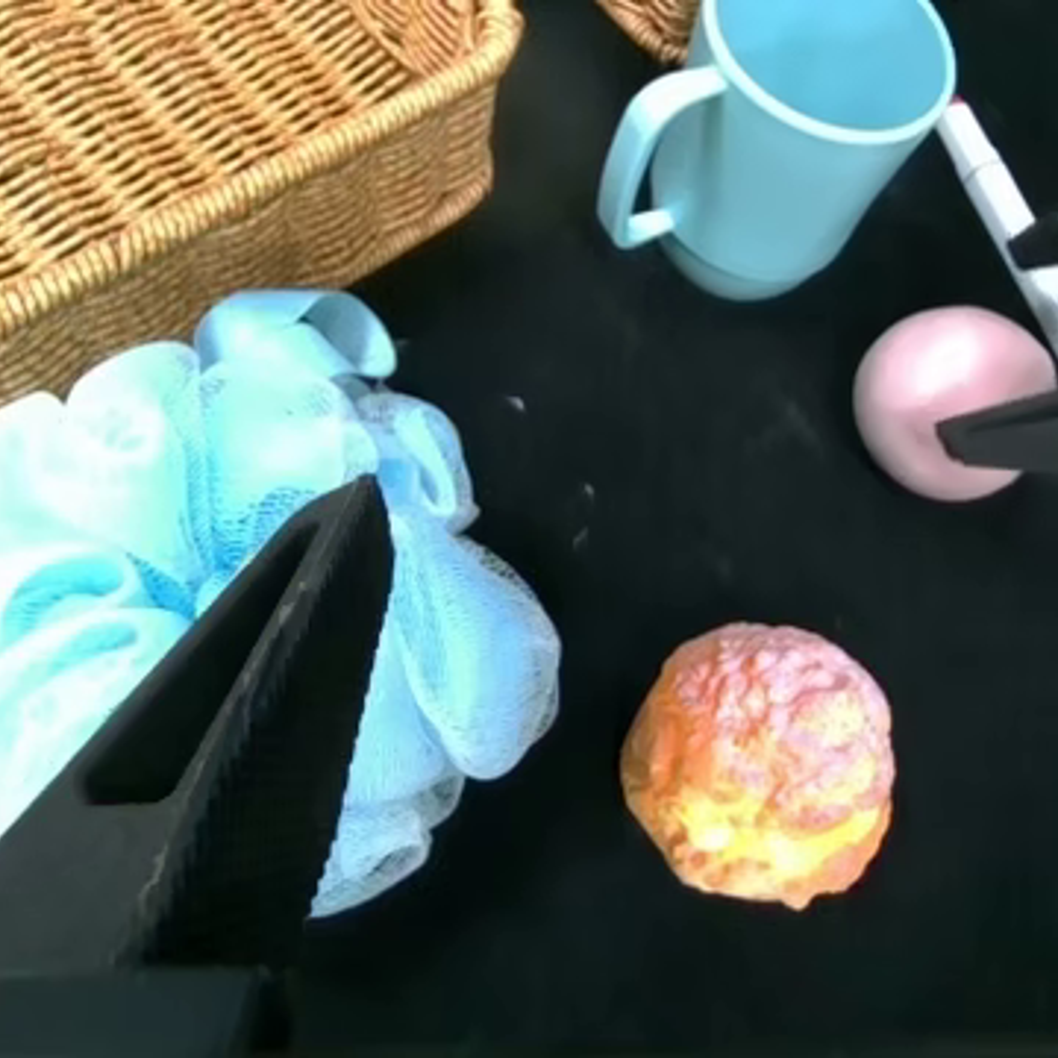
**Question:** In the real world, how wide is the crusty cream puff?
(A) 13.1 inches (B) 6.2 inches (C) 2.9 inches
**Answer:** C

